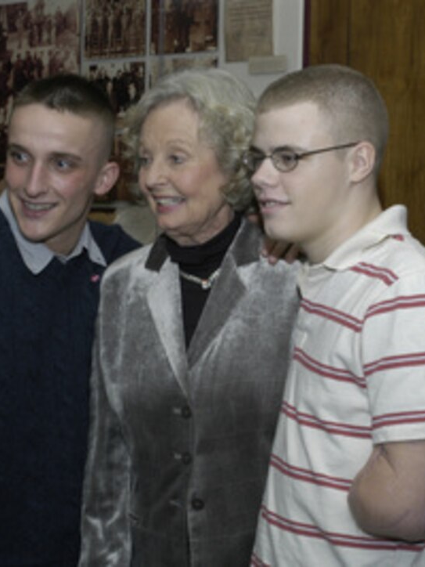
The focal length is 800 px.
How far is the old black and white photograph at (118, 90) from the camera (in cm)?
342.6
